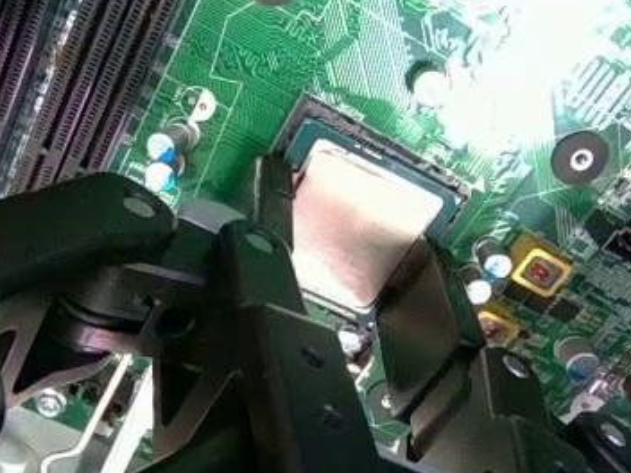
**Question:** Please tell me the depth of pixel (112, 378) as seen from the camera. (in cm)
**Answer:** 17.1

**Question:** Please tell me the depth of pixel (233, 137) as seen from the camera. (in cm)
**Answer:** 15.1

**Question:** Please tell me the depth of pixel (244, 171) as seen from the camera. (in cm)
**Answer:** 15.4

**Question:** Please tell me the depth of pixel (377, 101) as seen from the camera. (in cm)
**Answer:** 14.8

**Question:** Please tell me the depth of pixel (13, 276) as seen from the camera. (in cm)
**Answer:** 8.3

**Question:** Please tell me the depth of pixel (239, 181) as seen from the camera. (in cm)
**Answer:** 15.5

